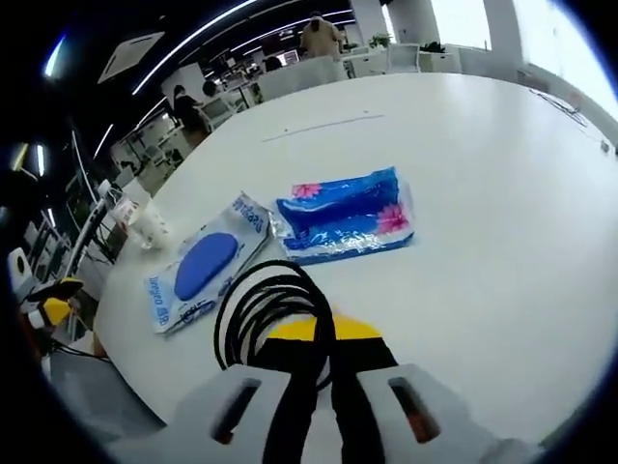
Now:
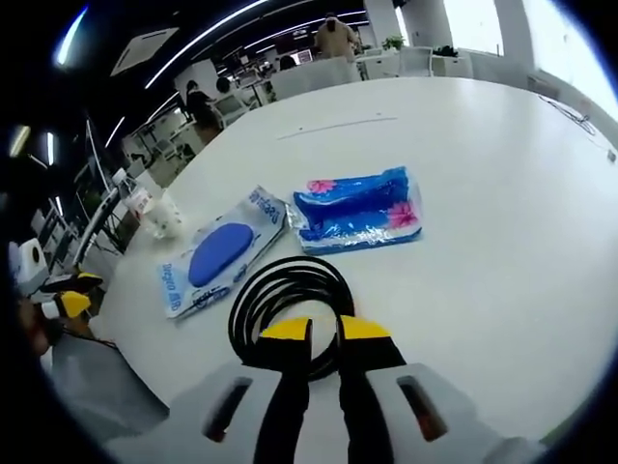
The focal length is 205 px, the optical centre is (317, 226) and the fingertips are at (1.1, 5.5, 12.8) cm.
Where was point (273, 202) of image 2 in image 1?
[256, 209]
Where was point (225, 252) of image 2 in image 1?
[210, 264]
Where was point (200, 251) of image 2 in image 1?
[185, 263]
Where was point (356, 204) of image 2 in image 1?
[343, 209]
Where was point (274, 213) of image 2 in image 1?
[258, 221]
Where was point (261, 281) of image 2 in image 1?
[245, 295]
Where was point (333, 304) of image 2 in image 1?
[318, 315]
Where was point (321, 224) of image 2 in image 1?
[306, 232]
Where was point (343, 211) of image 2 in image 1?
[329, 217]
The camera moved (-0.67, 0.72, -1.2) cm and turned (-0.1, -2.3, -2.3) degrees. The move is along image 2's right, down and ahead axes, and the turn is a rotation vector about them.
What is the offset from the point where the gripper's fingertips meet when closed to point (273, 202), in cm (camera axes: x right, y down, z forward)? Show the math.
In image 1: (256, 209)
Lens distortion: small
Corrected for the turn = (256, 209) rotated by (0.1, 2.3, 2.3) degrees = (266, 207)
Parallax in x = 266 - 273 = -7 px, too small to triangulate
Depth: about 24.6 cm
Right of the camera: about -5.4 cm
Down from the camera: about -3.0 cm
Offset = (right, down, depth) - fingertips = (-5.4, -3.0, 24.6) - (1.1, 5.5, 12.8) = (-6.5, -8.5, 11.8) cm
If I closed now, would that point be between the fingertips? no
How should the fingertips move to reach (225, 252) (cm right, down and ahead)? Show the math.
In image 1: (210, 264)
Lens distortion: too large to triangulate
Depth: about 23.4 cm
Right of the camera: about -11.4 cm
Down from the camera: about 3.2 cm
Offset = (right, down, depth) - fingertips = (-11.4, 3.2, 23.4) - (1.1, 5.5, 12.8) = (-12.5, -2.3, 10.6) cm
If I closed now, would that point be between the fingertips? no
